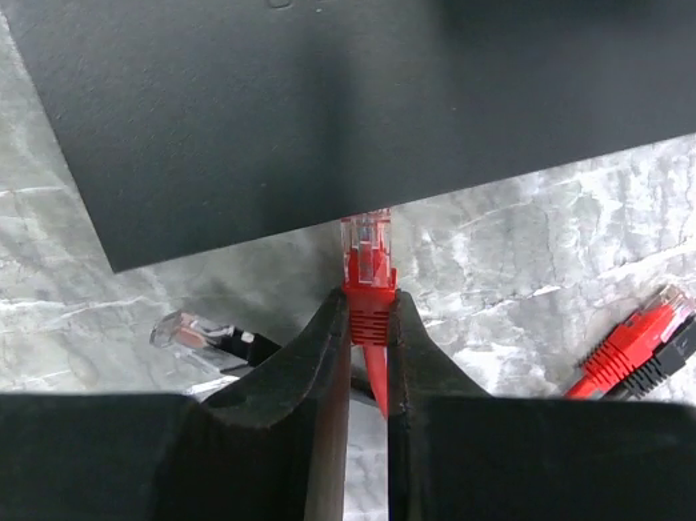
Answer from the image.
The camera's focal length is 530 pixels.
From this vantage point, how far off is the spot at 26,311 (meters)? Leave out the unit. 0.139
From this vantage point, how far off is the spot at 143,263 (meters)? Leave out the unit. 0.114
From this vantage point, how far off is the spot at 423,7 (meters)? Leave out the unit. 0.101
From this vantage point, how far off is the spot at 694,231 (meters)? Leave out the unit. 0.166
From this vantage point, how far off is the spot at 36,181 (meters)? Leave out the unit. 0.127
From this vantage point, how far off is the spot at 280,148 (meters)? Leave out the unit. 0.108
